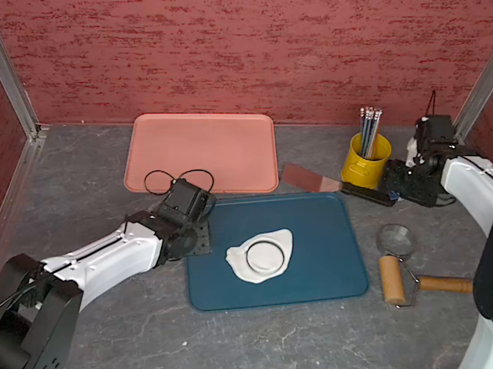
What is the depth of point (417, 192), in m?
0.86
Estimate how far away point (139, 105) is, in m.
1.22
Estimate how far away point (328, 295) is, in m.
0.92
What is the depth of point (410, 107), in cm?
122.0
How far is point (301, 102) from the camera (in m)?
1.21
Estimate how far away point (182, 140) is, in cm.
118.9
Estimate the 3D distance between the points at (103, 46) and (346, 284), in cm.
77.0
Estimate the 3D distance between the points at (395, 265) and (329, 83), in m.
0.48
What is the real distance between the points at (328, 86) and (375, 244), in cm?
42.3
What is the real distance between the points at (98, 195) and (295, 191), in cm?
48.0
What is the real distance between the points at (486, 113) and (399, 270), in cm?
52.7
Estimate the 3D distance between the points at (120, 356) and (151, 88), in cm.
65.4
